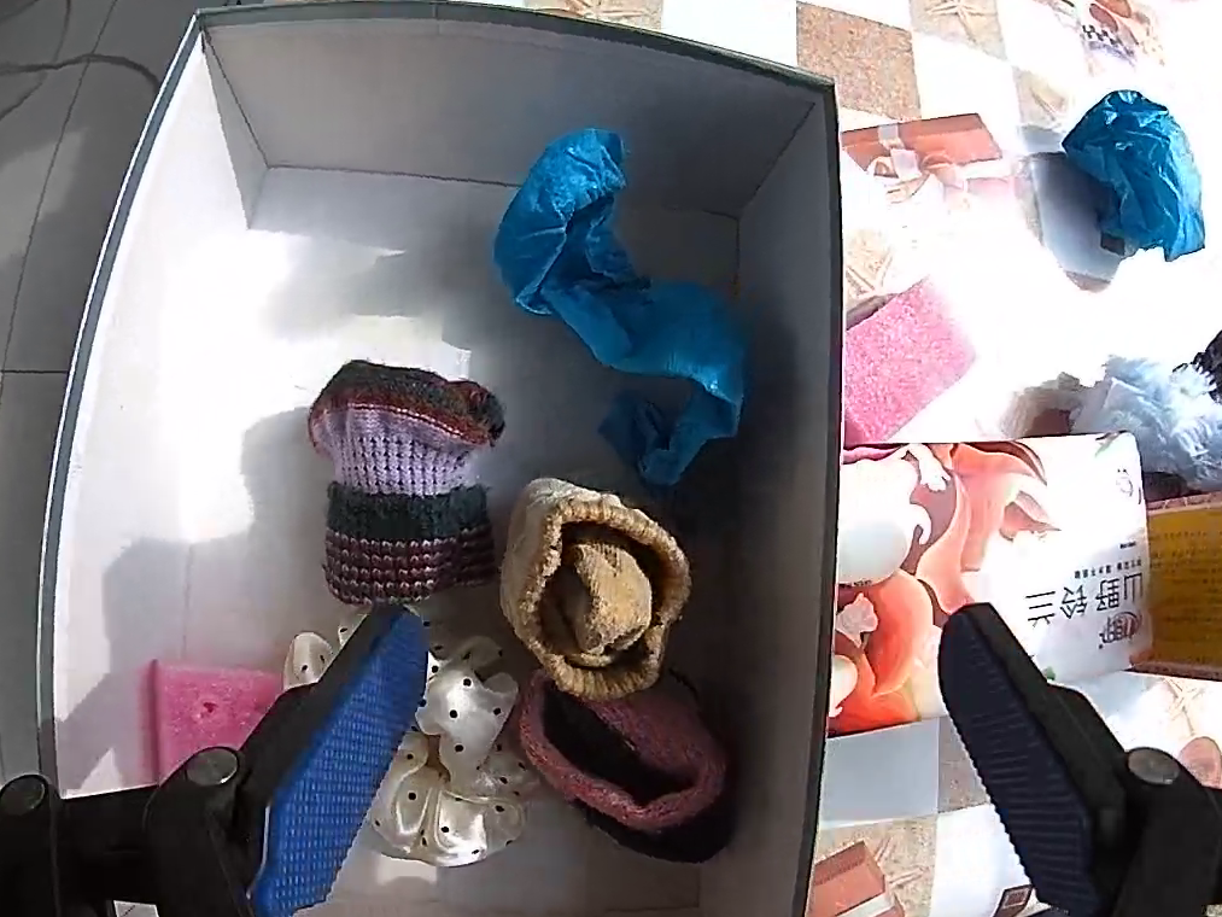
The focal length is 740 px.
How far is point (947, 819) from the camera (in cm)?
26.5
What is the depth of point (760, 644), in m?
0.218
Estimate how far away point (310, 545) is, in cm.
23.5
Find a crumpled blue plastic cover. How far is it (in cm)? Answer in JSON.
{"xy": [614, 292], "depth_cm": 25.5}
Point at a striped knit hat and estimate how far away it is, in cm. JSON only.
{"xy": [405, 479], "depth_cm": 20.4}
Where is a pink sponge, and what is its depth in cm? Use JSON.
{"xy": [212, 707], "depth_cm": 18.7}
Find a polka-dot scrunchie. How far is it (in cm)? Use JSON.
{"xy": [457, 751], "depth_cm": 19.9}
